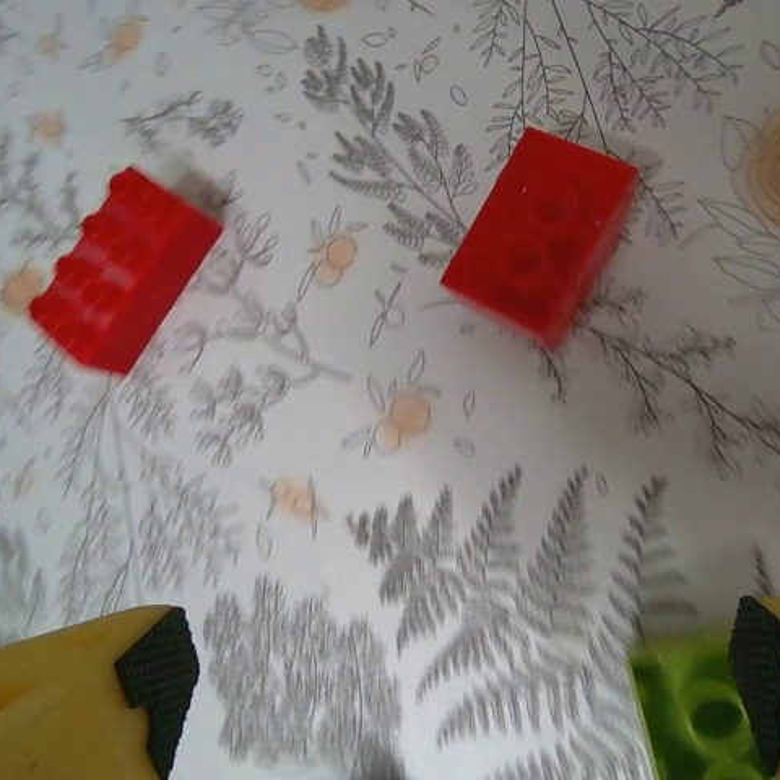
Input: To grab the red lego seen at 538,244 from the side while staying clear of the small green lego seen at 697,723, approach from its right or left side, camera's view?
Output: left
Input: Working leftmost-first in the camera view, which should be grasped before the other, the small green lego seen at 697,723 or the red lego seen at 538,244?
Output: the red lego
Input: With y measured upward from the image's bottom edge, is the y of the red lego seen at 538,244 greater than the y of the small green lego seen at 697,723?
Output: yes
